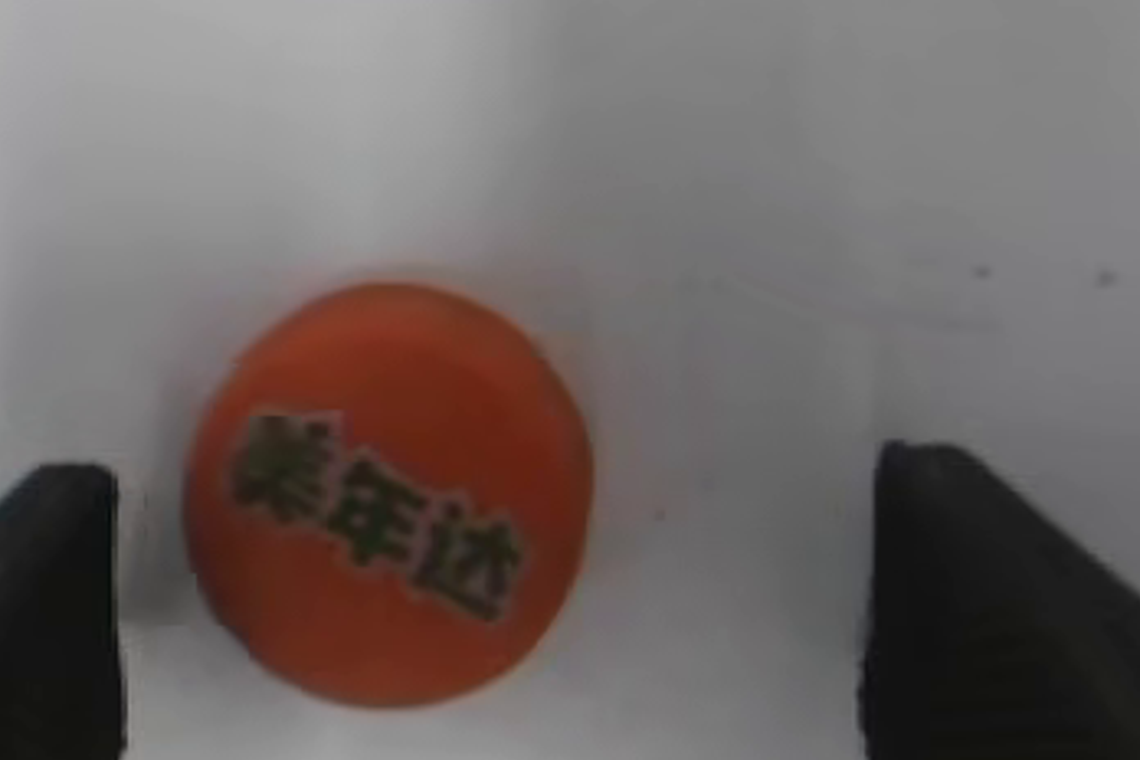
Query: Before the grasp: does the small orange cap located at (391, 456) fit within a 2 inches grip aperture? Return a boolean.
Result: true
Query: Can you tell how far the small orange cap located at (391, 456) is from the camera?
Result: about 4 inches
